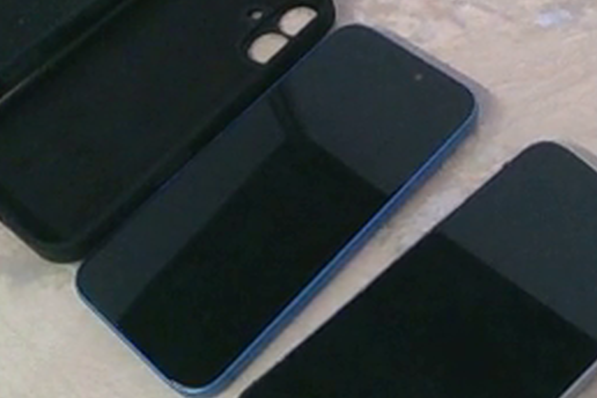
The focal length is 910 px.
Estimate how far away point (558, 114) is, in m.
0.338
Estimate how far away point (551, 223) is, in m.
0.302
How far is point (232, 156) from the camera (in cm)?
33.1
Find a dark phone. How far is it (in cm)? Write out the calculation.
Pixel: (248, 232)
Edge pixels: (132, 344), (419, 58)
Span in the image = √((419 - 132)² + (344 - 58)²) = 405 px
Actual span ≈ 14.5 cm
Distance = focal length · actual span / span in the image = 910 · 14.5 / 405 = 32.6 cm
